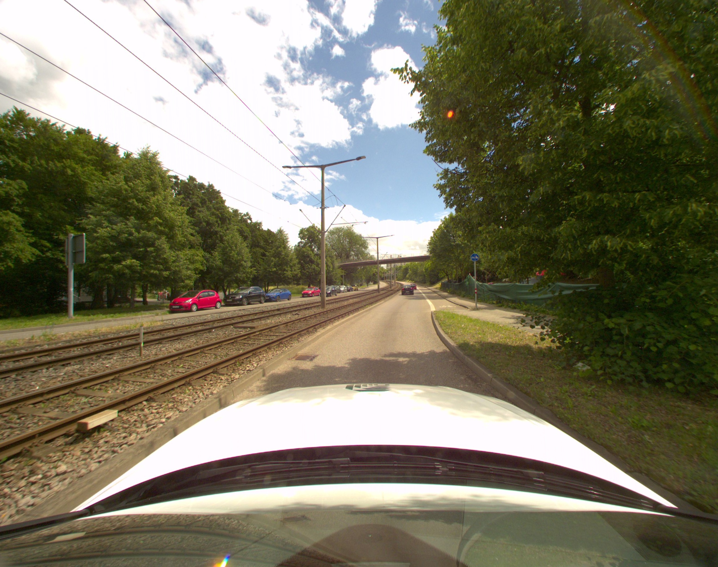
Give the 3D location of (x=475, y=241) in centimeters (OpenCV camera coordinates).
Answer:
(209, -76, 504)

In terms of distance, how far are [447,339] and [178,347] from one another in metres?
7.22

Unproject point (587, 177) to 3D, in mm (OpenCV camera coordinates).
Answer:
(2619, -1202, 3143)

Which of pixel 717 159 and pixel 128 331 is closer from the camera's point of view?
pixel 717 159

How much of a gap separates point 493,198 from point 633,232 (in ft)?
6.27

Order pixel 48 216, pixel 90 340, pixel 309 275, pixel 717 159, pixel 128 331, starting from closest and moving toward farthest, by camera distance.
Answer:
1. pixel 717 159
2. pixel 90 340
3. pixel 128 331
4. pixel 48 216
5. pixel 309 275

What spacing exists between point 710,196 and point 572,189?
4.29 feet

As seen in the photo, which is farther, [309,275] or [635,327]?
[309,275]

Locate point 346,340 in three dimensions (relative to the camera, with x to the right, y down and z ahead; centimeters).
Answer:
(-49, 157, 733)

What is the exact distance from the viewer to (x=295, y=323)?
11772 mm

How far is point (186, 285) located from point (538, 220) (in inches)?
908

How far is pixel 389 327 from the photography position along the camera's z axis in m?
9.53

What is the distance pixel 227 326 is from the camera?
35.7ft

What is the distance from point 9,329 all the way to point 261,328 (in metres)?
9.67

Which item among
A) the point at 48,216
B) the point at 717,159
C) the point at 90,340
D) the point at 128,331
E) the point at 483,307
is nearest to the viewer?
the point at 717,159

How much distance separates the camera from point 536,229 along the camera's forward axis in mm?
3622

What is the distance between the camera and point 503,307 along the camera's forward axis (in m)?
14.3

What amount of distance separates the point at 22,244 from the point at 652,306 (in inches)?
1113

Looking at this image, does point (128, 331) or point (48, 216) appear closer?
point (128, 331)

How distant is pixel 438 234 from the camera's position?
1180 inches

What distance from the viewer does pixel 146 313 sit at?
615 inches

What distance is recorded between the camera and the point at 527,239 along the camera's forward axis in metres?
4.33

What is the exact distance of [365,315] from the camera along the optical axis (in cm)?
1326
